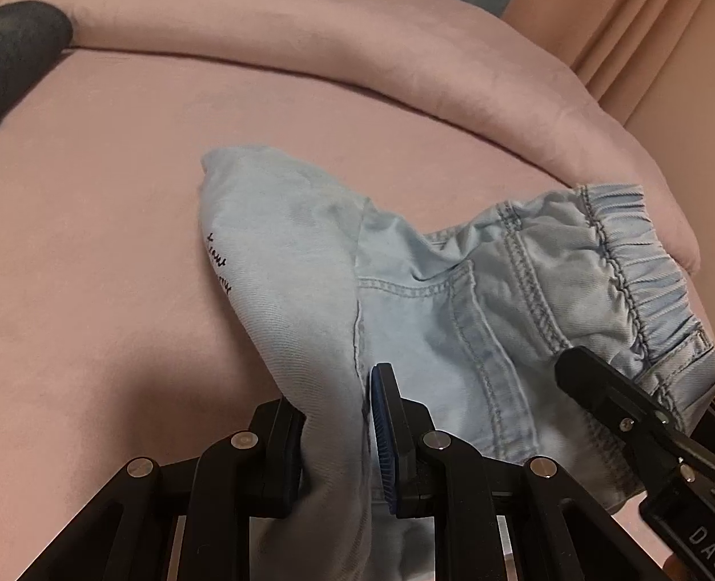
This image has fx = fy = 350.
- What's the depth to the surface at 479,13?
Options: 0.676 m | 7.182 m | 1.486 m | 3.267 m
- 0.676 m
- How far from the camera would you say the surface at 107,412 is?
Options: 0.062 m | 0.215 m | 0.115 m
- 0.115 m
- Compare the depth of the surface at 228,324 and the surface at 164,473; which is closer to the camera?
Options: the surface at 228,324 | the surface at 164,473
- the surface at 164,473
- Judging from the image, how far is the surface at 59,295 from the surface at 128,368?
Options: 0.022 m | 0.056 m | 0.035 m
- 0.056 m
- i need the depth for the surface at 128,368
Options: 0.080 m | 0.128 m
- 0.128 m
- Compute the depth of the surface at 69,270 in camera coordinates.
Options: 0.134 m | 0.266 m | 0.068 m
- 0.134 m
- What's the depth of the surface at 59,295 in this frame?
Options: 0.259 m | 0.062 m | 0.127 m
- 0.127 m
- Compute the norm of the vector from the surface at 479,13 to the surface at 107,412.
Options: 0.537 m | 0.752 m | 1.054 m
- 1.054 m
